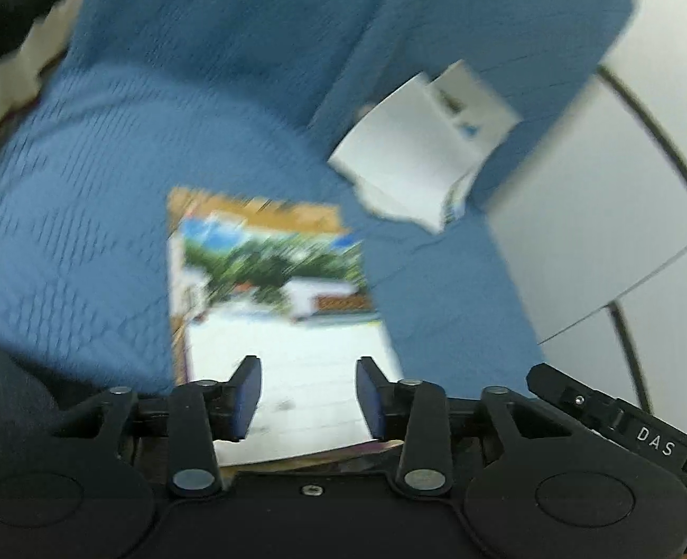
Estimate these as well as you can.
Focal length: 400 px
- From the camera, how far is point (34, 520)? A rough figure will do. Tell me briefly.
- The depth at point (34, 520) is 4 centimeters.
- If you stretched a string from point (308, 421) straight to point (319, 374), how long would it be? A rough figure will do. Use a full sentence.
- The vector from point (308, 421) to point (319, 374) has a length of 5 centimeters.
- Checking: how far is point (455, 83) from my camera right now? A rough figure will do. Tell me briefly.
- The depth of point (455, 83) is 51 centimeters.
